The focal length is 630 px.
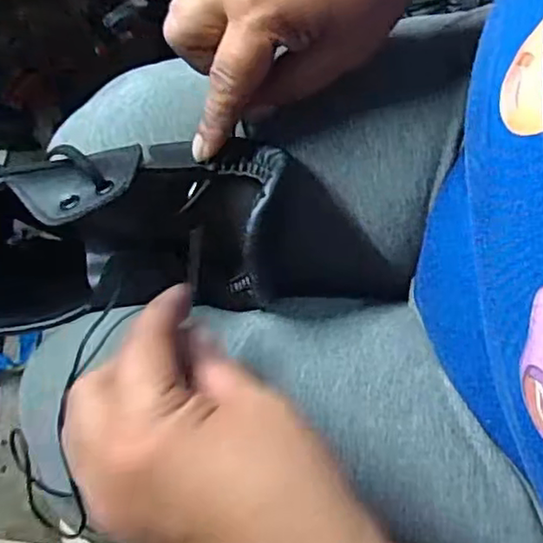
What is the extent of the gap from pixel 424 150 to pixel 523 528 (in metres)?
0.177

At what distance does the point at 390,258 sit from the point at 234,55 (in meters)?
0.134

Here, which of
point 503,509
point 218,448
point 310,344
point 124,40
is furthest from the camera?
point 124,40

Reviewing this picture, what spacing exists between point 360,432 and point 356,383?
0.072 ft

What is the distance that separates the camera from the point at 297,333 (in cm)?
30.9

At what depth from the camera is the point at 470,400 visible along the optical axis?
0.281 m

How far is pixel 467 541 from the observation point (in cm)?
27.0

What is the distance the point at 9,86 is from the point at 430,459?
666 mm

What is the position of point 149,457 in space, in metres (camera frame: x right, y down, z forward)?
(-0.037, 0.057, 0.199)

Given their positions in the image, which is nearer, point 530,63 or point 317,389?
point 530,63

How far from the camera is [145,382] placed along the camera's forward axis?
0.216 meters

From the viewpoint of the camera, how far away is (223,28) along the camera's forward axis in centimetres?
27.3

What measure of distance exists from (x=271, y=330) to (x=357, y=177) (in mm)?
88

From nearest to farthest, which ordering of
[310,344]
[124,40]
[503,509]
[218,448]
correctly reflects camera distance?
[218,448] < [503,509] < [310,344] < [124,40]

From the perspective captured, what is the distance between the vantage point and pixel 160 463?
199 mm

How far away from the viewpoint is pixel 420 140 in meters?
0.308

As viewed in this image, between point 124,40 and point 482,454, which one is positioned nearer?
point 482,454

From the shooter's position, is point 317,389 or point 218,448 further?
point 317,389

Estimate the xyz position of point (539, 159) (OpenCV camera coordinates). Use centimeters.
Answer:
(8.6, -3.6, 19.6)

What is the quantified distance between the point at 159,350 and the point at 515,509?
0.166 m

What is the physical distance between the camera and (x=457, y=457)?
0.907 feet

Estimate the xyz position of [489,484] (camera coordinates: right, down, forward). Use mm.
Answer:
(94, 92, 272)

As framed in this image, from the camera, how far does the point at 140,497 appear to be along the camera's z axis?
205 millimetres
